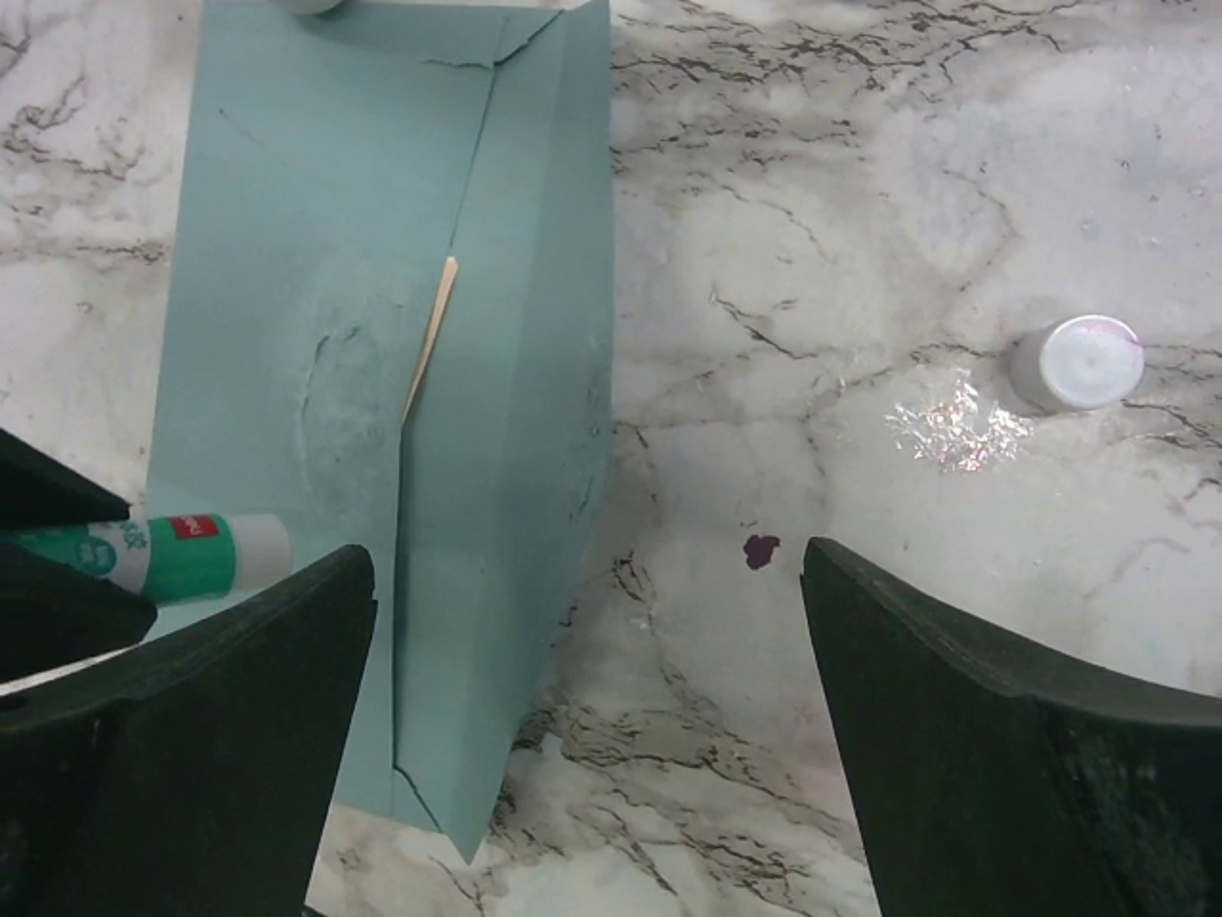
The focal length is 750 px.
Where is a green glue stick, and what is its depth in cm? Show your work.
Position in the image: (176, 558)
Endpoints: (143, 521), (150, 599)
Span in pixels = √((150 - 143)² + (599 - 521)²) = 78 px
Real span ≈ 1.6 cm
Distance = focal length × real span / span in pixels = 750 × 1.6 / 78 = 15.4 cm
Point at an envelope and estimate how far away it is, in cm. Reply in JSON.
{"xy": [371, 142], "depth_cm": 20.4}
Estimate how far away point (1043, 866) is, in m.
0.07
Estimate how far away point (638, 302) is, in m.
0.19
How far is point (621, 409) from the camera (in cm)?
19.1
